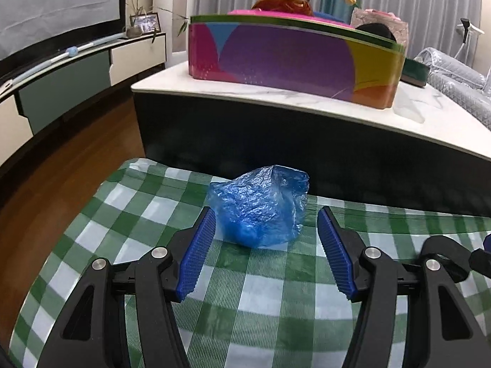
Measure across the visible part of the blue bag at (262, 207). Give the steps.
Actual size ~ 6.6 cm
Edges: (252, 170), (273, 244)
Size in pixels = sqrt((273 - 252)**2 + (244 - 170)**2) = 77 px
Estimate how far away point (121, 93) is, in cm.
135.8
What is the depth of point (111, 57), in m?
0.891
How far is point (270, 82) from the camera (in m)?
0.218
